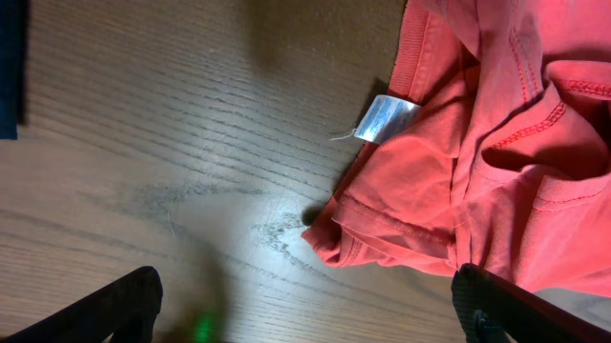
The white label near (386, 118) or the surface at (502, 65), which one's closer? surface at (502, 65)
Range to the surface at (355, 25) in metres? 0.177
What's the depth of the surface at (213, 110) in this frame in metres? 0.192
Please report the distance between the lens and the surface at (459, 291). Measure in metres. 0.093
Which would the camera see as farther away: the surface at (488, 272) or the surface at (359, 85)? surface at (359, 85)
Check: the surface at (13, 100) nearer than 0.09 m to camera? No
